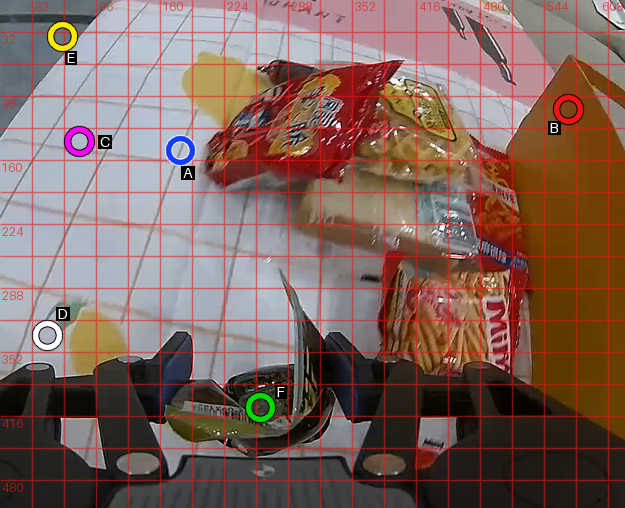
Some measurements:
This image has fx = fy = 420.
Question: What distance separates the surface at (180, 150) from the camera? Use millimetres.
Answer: 249 millimeters

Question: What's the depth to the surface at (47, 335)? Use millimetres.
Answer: 172 millimeters

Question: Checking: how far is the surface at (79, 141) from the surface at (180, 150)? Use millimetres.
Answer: 68 millimeters

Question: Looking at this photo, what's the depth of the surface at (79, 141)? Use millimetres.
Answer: 234 millimeters

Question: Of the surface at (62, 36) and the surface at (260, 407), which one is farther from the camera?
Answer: The surface at (62, 36)

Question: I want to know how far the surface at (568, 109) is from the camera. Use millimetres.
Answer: 257 millimeters

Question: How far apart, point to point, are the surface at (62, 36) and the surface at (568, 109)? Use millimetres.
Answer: 1194 millimeters

